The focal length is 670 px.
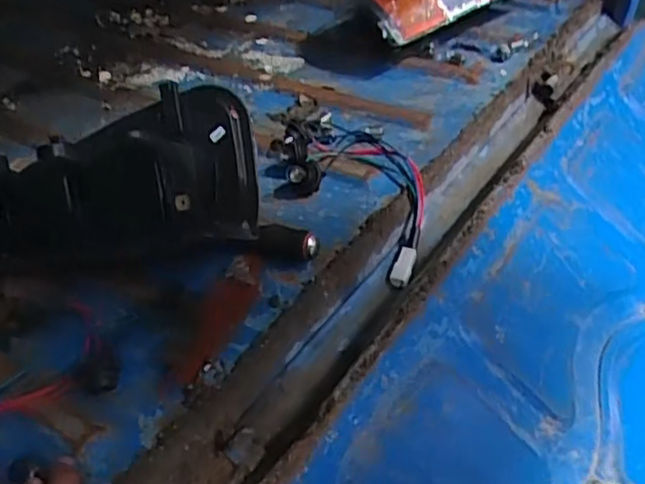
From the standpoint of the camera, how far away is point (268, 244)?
604 mm

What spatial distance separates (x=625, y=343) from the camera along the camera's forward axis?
0.674 meters

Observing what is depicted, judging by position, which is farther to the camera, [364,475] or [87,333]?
[87,333]

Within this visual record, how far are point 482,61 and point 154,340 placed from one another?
566 mm

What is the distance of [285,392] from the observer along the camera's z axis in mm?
552

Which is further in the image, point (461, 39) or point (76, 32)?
point (76, 32)

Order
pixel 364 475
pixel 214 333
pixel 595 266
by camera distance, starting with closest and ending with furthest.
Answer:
1. pixel 364 475
2. pixel 214 333
3. pixel 595 266

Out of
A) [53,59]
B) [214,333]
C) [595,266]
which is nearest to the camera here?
[214,333]

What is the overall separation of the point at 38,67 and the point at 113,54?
4.90 inches

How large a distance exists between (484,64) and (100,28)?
2.114ft

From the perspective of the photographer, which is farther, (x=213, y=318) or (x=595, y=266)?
(x=595, y=266)

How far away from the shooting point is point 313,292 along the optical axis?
0.595 meters

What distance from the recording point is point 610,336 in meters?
0.669

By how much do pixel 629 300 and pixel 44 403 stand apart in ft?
1.855

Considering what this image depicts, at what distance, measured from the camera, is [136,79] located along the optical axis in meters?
0.958

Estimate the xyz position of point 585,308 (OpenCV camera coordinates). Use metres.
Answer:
(0.256, 0.065, 0.670)

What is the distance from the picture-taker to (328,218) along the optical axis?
26.21 inches

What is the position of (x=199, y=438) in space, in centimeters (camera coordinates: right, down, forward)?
(-9.2, 14.7, 49.6)

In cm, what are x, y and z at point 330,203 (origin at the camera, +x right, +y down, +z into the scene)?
(0.8, -3.9, 68.8)

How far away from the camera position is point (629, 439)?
620 millimetres

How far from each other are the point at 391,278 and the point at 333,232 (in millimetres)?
71

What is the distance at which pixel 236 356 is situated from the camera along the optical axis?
0.540 metres

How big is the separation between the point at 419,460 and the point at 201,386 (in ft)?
0.578
